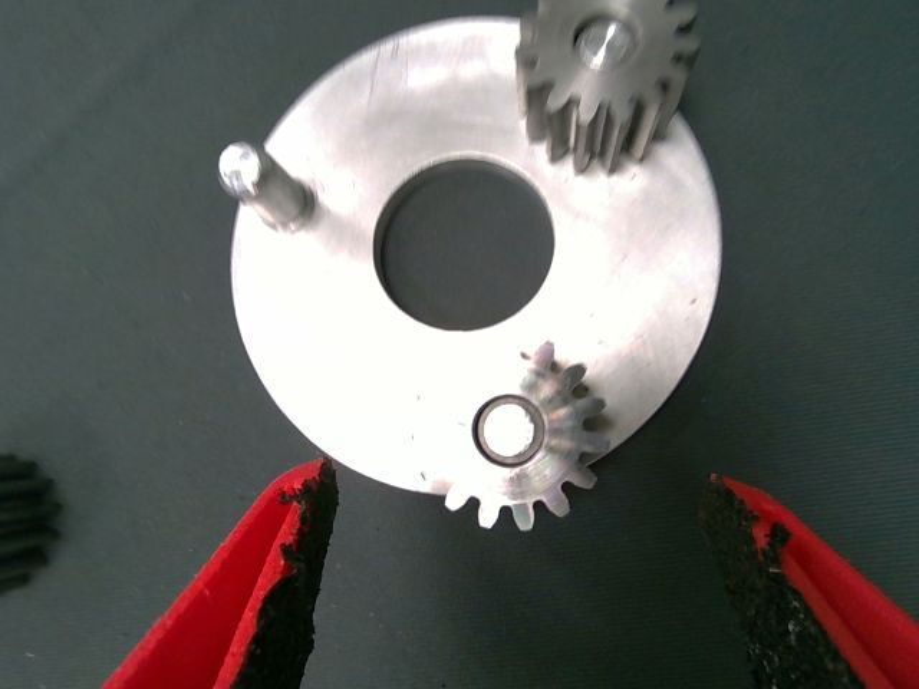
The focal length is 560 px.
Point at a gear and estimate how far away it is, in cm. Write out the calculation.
Position in the image: (605, 65)
Edge pixels: (520, 86), (684, 86)
Size in the image = 684 - 520 = 164 px
Actual size ≈ 3.7 cm
Depth = focal length * actual size / size in the image = 560 * 3.7 / 164 = 12.6 cm
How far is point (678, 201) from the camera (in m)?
0.149
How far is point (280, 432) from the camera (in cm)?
16.0
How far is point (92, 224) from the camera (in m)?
0.176
